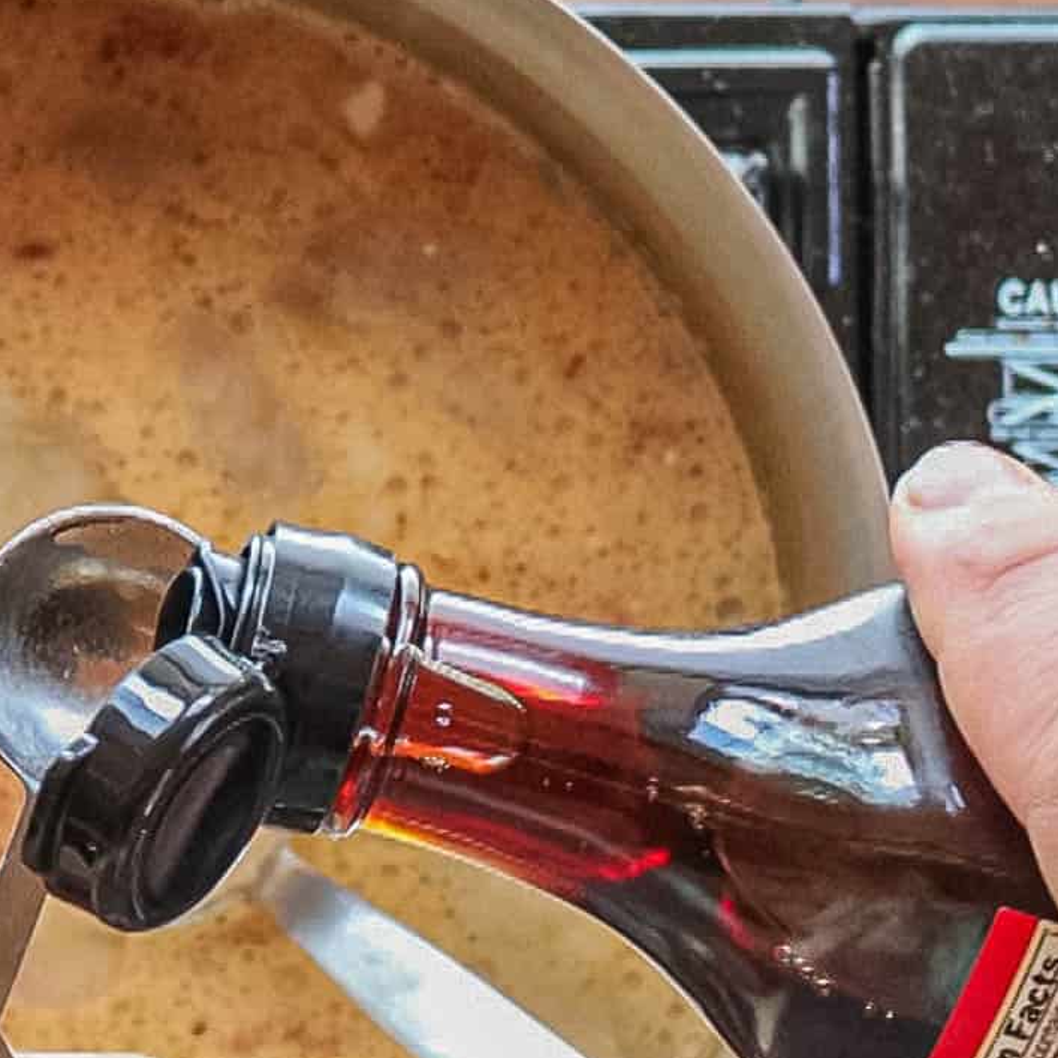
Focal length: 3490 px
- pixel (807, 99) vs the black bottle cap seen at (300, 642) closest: The black bottle cap seen at (300, 642)
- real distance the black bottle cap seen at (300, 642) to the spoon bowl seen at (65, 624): 7 cm
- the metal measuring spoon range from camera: 39 cm
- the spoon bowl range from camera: 39 cm
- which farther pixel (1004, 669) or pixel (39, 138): Pixel (39, 138)
